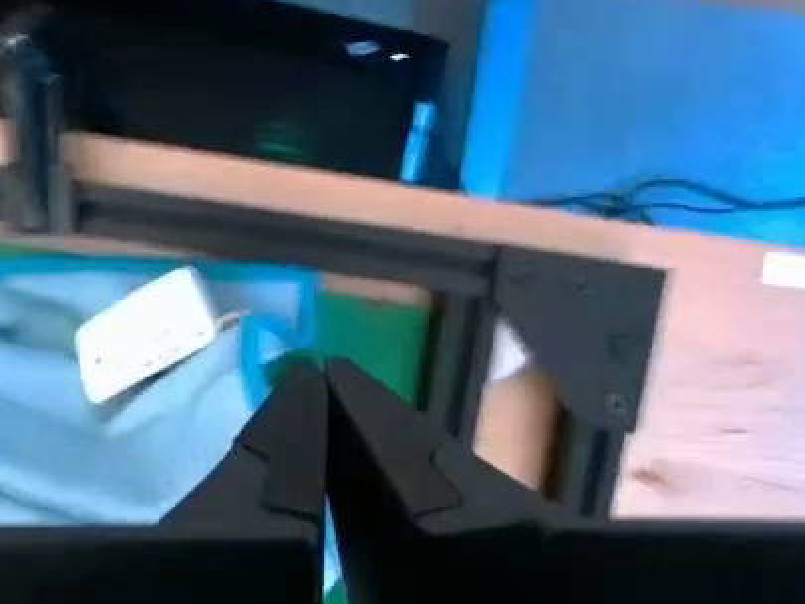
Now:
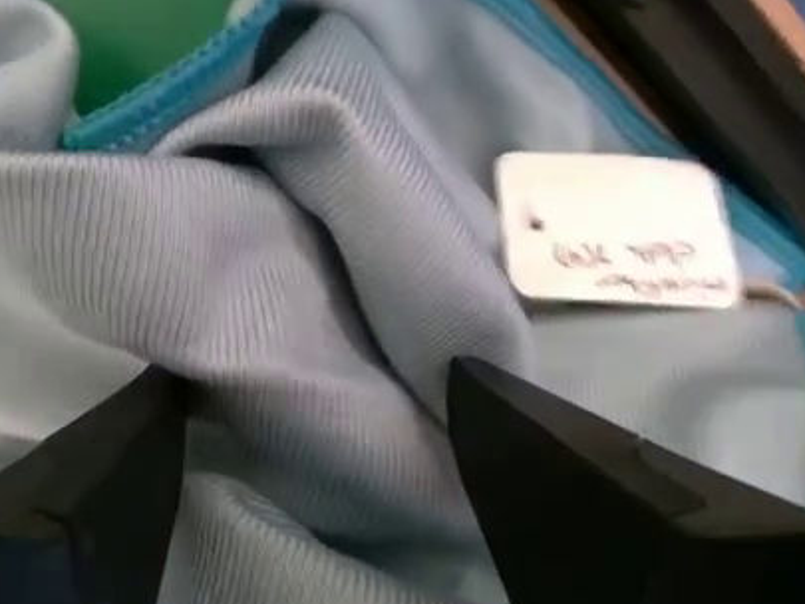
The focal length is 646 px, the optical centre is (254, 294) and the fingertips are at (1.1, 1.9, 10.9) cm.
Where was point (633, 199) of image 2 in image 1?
[145, 313]
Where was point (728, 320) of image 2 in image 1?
[212, 349]
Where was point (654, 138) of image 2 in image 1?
[162, 265]
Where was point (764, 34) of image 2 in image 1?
[153, 197]
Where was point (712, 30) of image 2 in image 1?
[128, 210]
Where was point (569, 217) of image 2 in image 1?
[112, 345]
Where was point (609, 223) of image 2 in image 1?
[134, 335]
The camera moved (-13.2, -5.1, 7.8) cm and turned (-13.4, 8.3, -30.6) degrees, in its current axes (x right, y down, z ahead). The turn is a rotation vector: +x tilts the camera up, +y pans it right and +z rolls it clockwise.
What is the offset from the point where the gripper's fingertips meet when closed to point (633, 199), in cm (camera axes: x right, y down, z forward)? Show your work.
In image 1: (145, 313)
Lens distortion: small
With the camera's turn undone = (145, 313) rotated by (13.4, -8.3, 30.6) degrees = (92, 76)
Shift in x = 92 - 633 = -541 px
Pixels from centre = 92 - 254 = -162 px
Depth = (focal length * move right - pixels from centre * move ahead) / shift = (646 * (-13.2) - (-162) * 7.8) / (-541) = (-8527.2 - (-1263.6)) / (-541) = -7263.6 / (-541) = 13.4 cm
Right of the camera = (x - centre x) * depth / focal length = (633 - 254) * 13.4 / 646 = 7.9 cm
Down from the camera = (y - centre y) * depth / focal length = (199 - 294) * 13.4 / 646 = -2.0 cm
From the fingertips = (right, down, depth) - fingertips = (7.9, -2.0, 13.4) - (1.1, 1.9, 10.9) = (6.8, -3.9, 2.5) cm
Would closing now pinch that exact spot? no
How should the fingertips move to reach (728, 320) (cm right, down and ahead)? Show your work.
In image 1: (212, 349)
Lens distortion: small
With the camera's turn undone = (212, 349) rotated by (13.4, -8.3, 30.6) degrees = (137, 148)
Shift in x = 137 - 728 = -591 px
Pixels from centre = 137 - 254 = -117 px
Depth = (focal length * move right - pixels from centre * move ahead) / shift = (646 * (-13.2) - (-117) * 7.8) / (-591) = (-8527.2 - (-912.6)) / (-591) = -7614.6 / (-591) = 12.9 cm
Right of the camera = (x - centre x) * depth / focal length = (728 - 254) * 12.9 / 646 = 9.5 cm
Down from the camera = (y - centre y) * depth / focal length = (320 - 294) * 12.9 / 646 = 0.5 cm
From the fingertips = (right, down, depth) - fingertips = (9.5, 0.5, 12.9) - (1.1, 1.9, 10.9) = (8.4, -1.4, 2.0) cm
Would closing now pinch that exact spot? no
